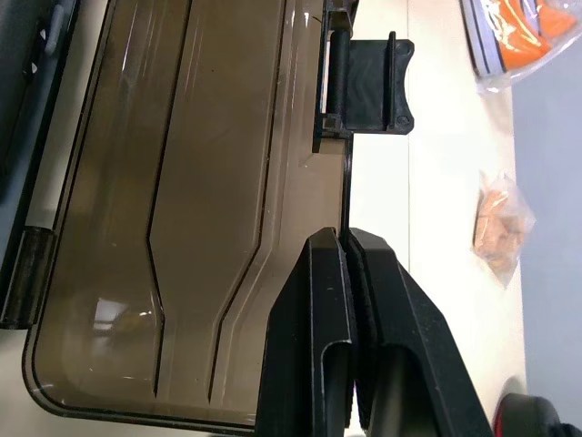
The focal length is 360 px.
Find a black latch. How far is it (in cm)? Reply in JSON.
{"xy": [366, 70], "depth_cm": 11.0}
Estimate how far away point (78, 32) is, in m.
0.13
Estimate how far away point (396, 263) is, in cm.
7.5
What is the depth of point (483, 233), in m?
0.40
